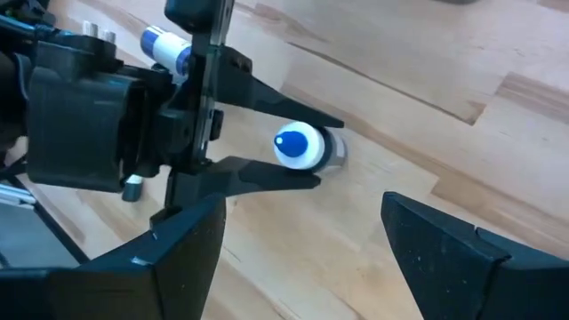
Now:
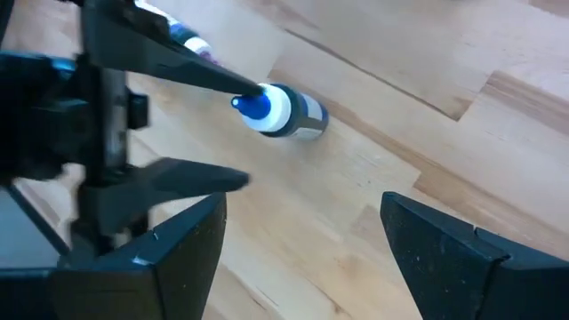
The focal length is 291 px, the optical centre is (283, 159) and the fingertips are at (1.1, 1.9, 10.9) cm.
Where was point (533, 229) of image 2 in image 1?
[560, 232]
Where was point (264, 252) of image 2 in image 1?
[285, 265]
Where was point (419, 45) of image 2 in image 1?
[429, 52]
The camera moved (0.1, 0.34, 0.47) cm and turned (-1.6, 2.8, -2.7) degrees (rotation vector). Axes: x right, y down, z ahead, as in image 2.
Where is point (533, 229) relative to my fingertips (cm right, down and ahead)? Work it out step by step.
Match in image 1: (560, 232)
Lens distortion: small
Without the rotation = (560, 232) rotated by (1.6, -2.8, 2.7) degrees = (529, 232)
Parallax in x = 529 − 533 = -4 px, too small to triangulate
Depth ≈ 19.8 cm
Right of the camera ≈ 17.3 cm
Down from the camera ≈ 4.8 cm
From the fingertips = (right, down, depth) − fingertips = (17.3, 4.8, 19.8) − (1.1, 1.9, 10.9) = (16.2, 2.9, 8.9) cm
Between the fingers? no
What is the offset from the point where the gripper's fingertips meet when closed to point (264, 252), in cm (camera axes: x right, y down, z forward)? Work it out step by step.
Match in image 1: (285, 265)
Lens distortion: small
Without the rotation = (285, 265) rotated by (1.6, -2.8, 2.7) degrees = (266, 256)
Parallax in y = 256 − 252 = 4 px, too small to triangulate
Depth ≈ 27.5 cm
Right of the camera = (x − centre x) × depth ÷ focal length = (264 − 283) × 27.5 ÷ 291 = -1.8 cm
Down from the camera = (y − centre y) × depth ÷ focal length = (252 − 159) × 27.5 ÷ 291 = 8.8 cm
From the fingertips = (right, down, depth) − fingertips = (-1.8, 8.8, 27.5) − (1.1, 1.9, 10.9) = (-2.9, 6.9, 16.6) cm
Between the fingers? no
